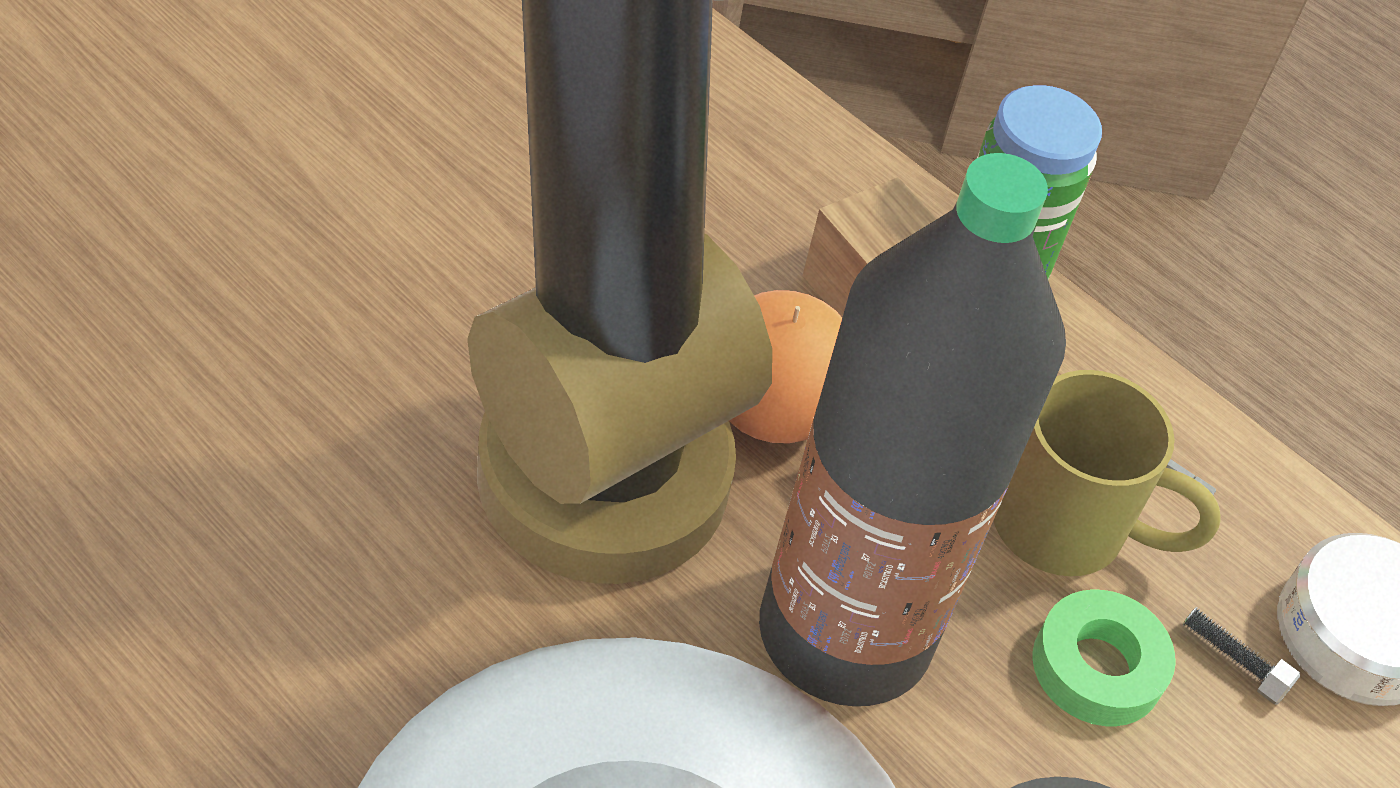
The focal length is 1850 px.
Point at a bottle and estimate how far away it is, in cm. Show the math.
Location: (914, 441)
Edges: (823, 385), (1014, 469)
Apparent size = √((1014 - 823)² + (469 - 385)²) = 209 px
Physical size ≈ 8.5 cm
Distance from the camera = focal length · physical size / apparent size = 1850 · 8.5 / 209 = 75.2 cm
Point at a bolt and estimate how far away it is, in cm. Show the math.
Location: (1268, 674)
Edges: (1189, 615), (1288, 689)
Apparent size = √((1288 - 1189)² + (689 - 615)²) = 124 px
Physical size ≈ 5.9 cm
Distance from the camera = focal length · physical size / apparent size = 1850 · 5.9 / 124 = 88.0 cm
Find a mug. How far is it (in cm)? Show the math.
Location: (1082, 507)
Edges: (1083, 574), (1158, 404)
Apparent size = √((1158 - 1083)² + (574 - 404)²) = 186 px
Physical size ≈ 9.5 cm
Distance from the camera = focal length · physical size / apparent size = 1850 · 9.5 / 186 = 94.5 cm
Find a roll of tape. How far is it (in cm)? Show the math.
Location: (1089, 684)
Edges: (1046, 620), (1160, 696)
Apparent size = √((1160 - 1046)² + (696 - 620)²) = 137 px
Physical size ≈ 6.4 cm
Distance from the camera = focal length · physical size / apparent size = 1850 · 6.4 / 137 = 86.4 cm
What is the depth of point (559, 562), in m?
0.895
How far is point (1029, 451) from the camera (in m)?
0.907
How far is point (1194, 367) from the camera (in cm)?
203.6
